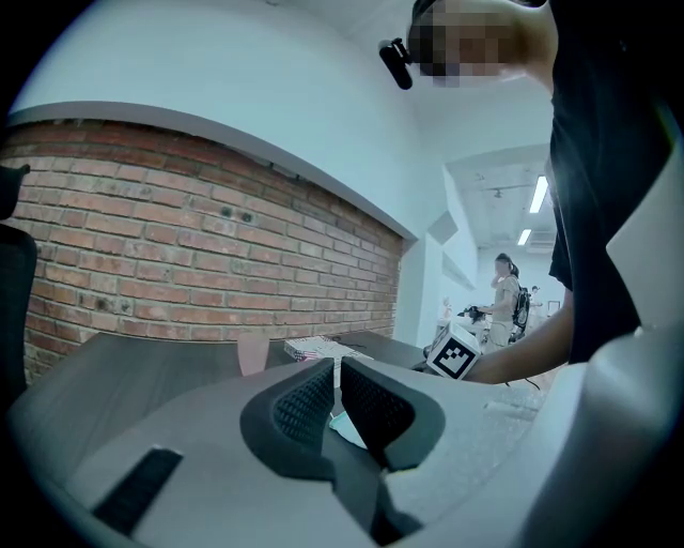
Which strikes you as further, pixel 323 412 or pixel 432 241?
pixel 432 241

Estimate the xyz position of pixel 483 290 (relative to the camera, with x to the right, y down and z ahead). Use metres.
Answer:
(3.886, 0.414, 3.551)

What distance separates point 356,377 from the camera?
85 mm

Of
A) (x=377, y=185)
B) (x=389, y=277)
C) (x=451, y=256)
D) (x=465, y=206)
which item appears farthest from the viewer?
(x=465, y=206)

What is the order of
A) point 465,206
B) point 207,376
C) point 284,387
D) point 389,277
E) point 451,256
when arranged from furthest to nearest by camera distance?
point 465,206, point 451,256, point 389,277, point 207,376, point 284,387

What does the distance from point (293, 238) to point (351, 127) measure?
0.63 meters

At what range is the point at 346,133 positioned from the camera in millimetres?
619

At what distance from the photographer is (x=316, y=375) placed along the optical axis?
0.270 feet

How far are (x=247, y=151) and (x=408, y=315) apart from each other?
1299 millimetres

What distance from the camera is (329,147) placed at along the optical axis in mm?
564

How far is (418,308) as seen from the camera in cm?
107.4

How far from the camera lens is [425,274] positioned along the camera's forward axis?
3.574ft

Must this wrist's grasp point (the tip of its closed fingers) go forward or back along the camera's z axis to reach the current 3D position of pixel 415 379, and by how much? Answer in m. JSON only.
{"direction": "back", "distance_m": 0.041}

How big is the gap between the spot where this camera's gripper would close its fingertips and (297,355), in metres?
0.43

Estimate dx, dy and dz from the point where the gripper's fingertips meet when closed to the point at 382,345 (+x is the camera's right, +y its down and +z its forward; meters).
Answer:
(0.187, 0.279, 0.611)

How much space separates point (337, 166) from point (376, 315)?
876mm

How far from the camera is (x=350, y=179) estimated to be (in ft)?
2.12

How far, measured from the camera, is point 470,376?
19.2 cm

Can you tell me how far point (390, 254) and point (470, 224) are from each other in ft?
12.27

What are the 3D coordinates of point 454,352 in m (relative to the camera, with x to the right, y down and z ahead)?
(0.179, 0.122, 0.209)

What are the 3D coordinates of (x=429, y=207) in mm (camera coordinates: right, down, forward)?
(659, -513, 1069)

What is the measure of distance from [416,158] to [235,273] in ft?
5.15

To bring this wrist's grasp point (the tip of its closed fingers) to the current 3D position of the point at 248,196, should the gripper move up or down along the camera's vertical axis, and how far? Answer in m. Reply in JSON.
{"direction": "up", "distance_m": 0.343}

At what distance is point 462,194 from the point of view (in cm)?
245.7

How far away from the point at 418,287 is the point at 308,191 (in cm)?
94.6

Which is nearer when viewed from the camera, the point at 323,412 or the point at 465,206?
the point at 323,412

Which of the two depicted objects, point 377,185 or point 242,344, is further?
point 377,185
